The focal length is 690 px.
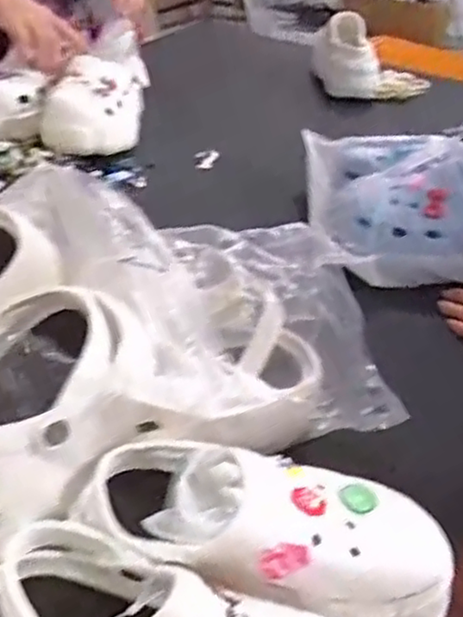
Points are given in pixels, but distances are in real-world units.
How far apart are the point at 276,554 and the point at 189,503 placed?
0.060 m

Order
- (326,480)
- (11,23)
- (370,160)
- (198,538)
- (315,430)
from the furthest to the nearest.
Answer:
1. (11,23)
2. (370,160)
3. (315,430)
4. (326,480)
5. (198,538)

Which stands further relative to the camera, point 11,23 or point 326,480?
point 11,23

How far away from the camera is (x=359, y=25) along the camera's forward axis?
47.69 inches

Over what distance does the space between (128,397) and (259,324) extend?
13.6 cm

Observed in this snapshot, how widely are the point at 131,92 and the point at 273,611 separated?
855 millimetres

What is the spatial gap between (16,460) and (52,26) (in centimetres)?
78.2

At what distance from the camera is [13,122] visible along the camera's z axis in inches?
38.34

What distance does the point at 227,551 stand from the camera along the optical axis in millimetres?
401

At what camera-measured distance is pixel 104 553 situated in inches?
16.12

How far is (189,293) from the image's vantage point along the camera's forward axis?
52.1 cm

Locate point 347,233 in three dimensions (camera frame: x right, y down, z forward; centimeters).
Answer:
(13.2, -8.4, 77.4)

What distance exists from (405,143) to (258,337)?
0.442 m

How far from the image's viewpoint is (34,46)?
1.003m

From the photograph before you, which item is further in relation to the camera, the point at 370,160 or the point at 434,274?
the point at 370,160

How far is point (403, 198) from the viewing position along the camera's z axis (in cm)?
75.9

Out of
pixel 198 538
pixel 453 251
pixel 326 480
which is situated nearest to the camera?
pixel 198 538

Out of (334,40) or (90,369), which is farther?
(334,40)

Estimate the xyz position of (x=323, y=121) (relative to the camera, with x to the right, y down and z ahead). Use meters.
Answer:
(0.161, -0.323, 1.195)

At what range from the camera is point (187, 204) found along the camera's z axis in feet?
4.245

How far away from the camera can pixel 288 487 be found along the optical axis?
0.435m

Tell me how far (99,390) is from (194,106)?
91.2 centimetres

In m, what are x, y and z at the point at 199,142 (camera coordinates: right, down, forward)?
(-0.054, -0.297, 1.261)
